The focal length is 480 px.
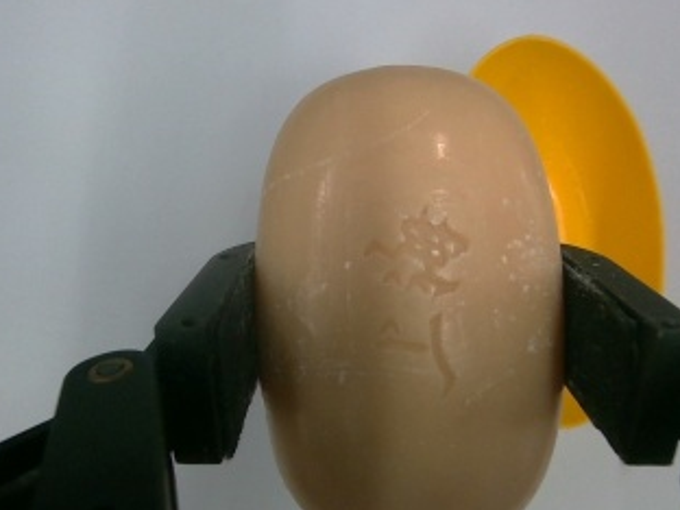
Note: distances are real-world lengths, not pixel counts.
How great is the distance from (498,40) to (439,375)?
19.2 cm

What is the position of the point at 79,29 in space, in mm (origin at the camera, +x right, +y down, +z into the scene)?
(-113, -99, 212)

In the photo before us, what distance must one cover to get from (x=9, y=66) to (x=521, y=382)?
0.783ft

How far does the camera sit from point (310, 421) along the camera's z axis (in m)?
0.081

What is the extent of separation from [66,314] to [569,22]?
258 millimetres

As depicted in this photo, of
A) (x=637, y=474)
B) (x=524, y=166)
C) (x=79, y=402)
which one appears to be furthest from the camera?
(x=637, y=474)

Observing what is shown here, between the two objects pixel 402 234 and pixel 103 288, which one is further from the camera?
pixel 103 288

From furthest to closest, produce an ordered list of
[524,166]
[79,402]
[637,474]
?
1. [637,474]
2. [524,166]
3. [79,402]

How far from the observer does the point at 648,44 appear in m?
0.214

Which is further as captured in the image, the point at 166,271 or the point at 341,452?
the point at 166,271

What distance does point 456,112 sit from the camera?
82mm

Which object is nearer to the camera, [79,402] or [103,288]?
[79,402]

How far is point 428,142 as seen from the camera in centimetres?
7.8

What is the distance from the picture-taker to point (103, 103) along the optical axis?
0.684 ft

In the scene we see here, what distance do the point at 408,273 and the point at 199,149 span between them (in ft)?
0.514

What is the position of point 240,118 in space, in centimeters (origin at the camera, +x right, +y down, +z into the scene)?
(-4.3, -5.9, 20.8)

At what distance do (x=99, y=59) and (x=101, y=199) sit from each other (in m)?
0.062

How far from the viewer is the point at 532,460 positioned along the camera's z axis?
8.2 cm

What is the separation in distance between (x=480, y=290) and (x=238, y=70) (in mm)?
173

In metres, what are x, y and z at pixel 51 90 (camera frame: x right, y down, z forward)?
(-0.123, -0.071, 0.209)

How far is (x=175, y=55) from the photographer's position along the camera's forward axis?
0.693ft

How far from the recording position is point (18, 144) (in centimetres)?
20.6

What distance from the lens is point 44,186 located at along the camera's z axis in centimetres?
20.4
